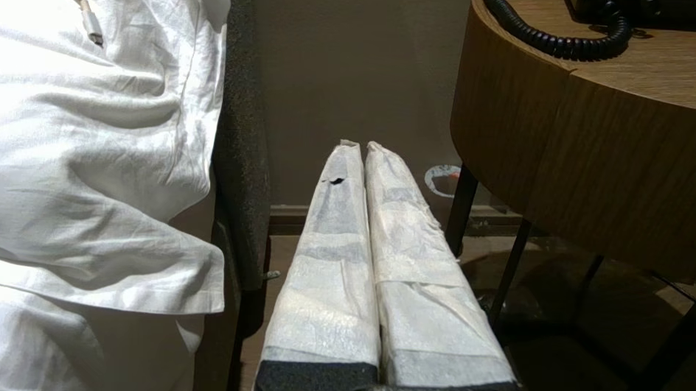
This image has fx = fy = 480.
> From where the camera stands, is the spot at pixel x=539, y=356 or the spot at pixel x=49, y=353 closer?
the spot at pixel x=49, y=353
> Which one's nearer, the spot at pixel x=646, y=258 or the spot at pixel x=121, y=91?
the spot at pixel x=121, y=91
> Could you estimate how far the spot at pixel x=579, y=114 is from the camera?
395 mm
